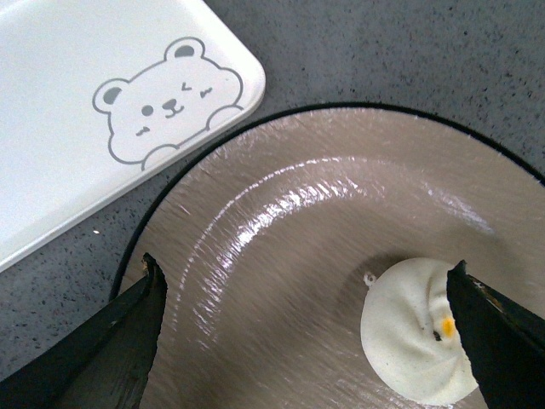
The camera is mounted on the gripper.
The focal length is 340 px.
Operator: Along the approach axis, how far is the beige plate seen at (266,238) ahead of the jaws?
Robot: 3.0 inches along the approach axis.
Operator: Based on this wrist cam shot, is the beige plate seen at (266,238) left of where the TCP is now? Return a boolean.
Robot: True
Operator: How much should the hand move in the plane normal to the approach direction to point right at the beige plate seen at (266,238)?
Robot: You'd move 0.5 inches to the left and 1.5 inches down.
